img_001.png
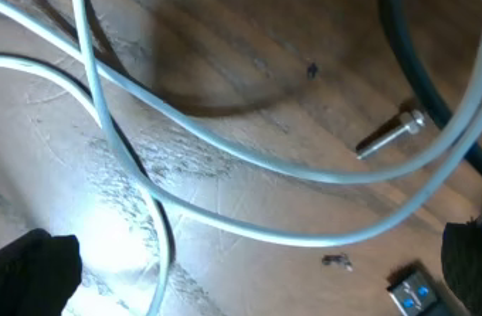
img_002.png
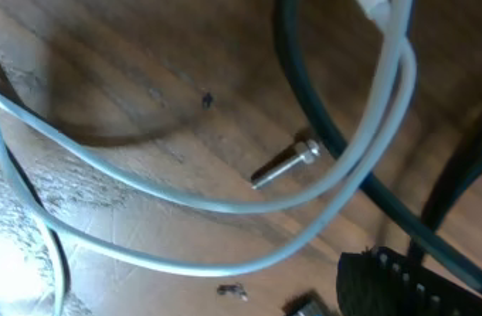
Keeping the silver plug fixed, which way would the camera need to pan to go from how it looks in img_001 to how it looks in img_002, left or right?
right
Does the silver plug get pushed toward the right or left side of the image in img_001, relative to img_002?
right
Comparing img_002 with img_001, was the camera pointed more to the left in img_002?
no
